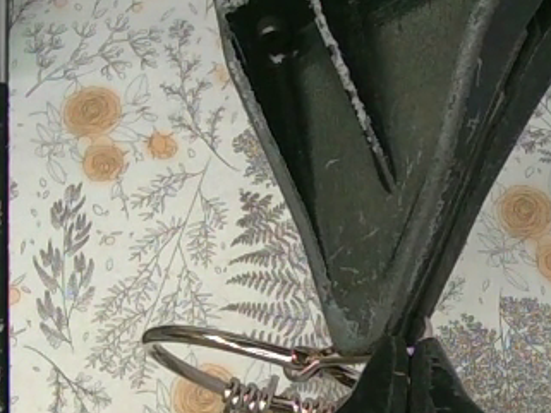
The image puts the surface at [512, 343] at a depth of 44.5cm.
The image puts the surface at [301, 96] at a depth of 17.0cm.
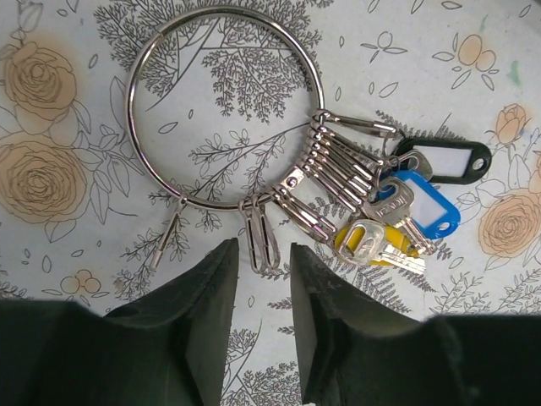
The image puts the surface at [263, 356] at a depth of 20.3cm.
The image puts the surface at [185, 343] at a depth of 6.0cm.
